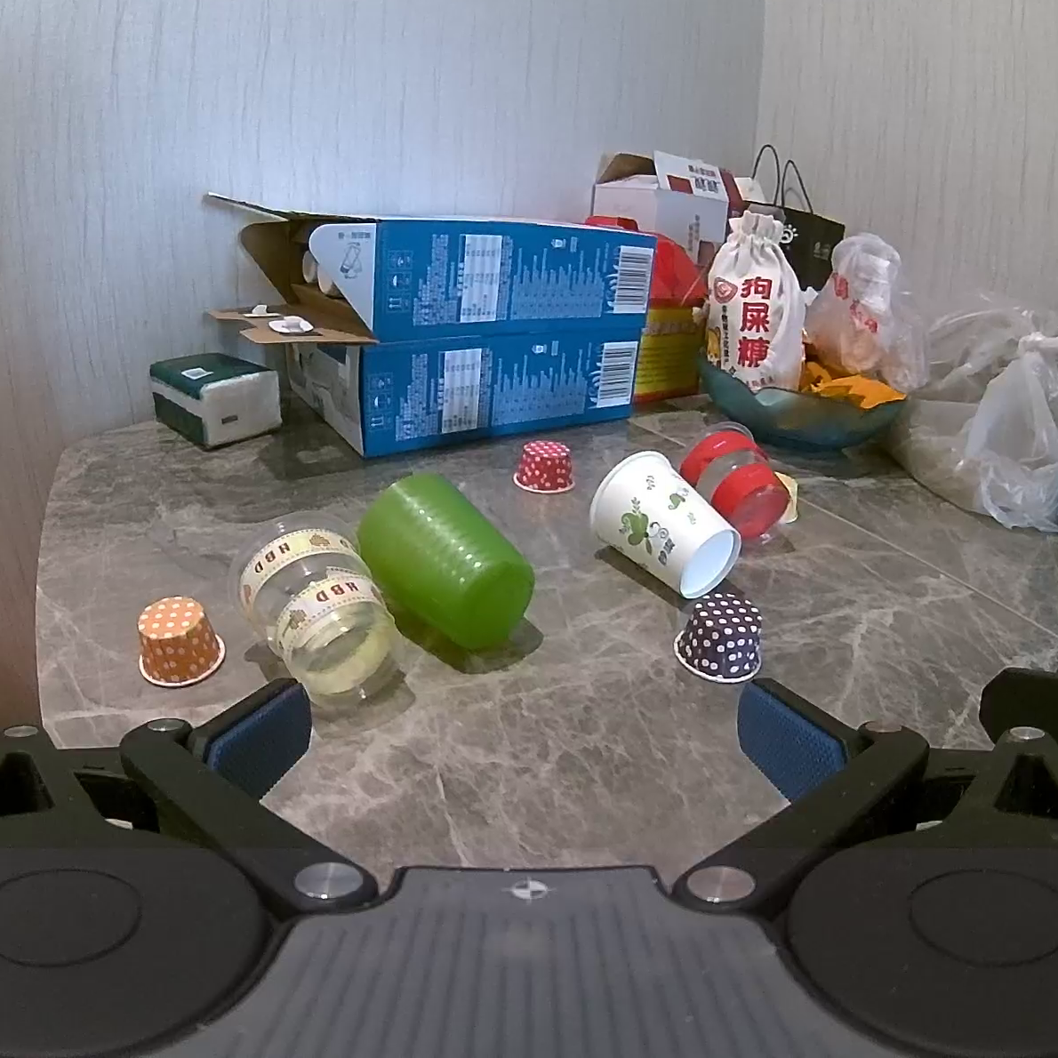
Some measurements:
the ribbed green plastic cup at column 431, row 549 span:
10.0 centimetres.
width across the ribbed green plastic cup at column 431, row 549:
6.4 centimetres.
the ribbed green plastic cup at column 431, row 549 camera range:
33.1 centimetres.
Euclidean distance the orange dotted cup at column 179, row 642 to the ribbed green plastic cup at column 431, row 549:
13.7 centimetres.
